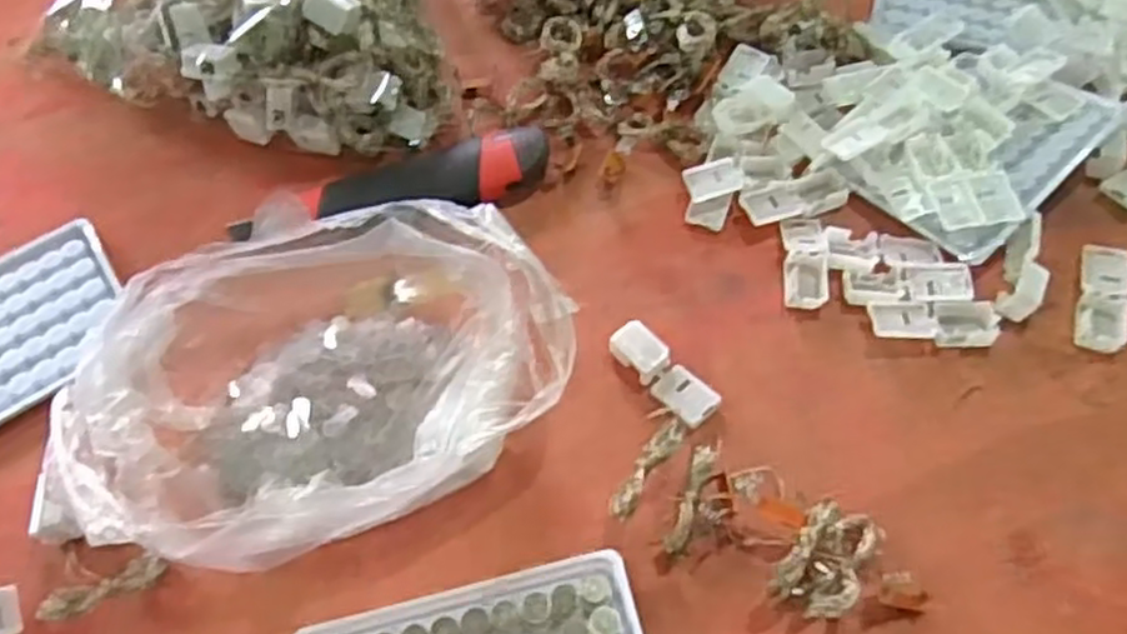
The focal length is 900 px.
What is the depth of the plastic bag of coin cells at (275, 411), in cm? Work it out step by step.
Edges: (59, 499), (541, 259)
Physical size ≈ 23.5 cm
Size in pixels = sqrt((541 - 59)^2 + (499 - 259)^2) = 538 px
Depth = focal length * physical size / size in pixels = 900 * 23.5 / 538 = 39.3 cm
